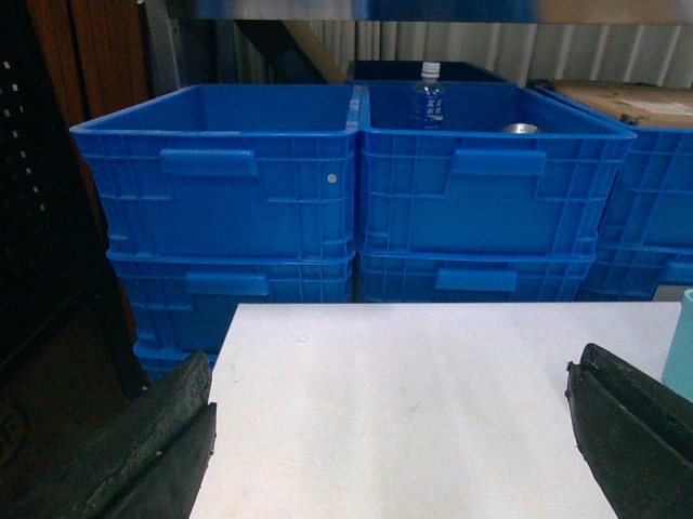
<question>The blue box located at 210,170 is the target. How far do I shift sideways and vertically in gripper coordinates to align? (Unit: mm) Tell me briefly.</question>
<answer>Shift 159 mm to the left and 74 mm down.</answer>
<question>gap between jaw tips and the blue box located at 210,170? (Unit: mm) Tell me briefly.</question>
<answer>It measures 420 mm.</answer>
